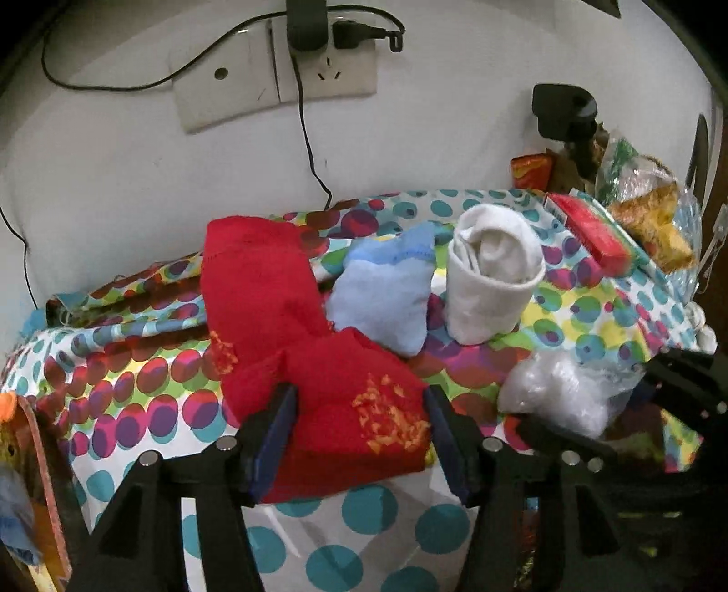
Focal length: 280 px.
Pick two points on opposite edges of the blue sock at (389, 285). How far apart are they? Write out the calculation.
True size ≈ 4.9 cm
Endpoints: (338, 279), (430, 291)
Size in pixels = √((430 − 338)² + (291 − 279)²) = 93 px
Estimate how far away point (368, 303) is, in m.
0.136
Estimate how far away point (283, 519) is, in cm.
9.8
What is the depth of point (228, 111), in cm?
16.3
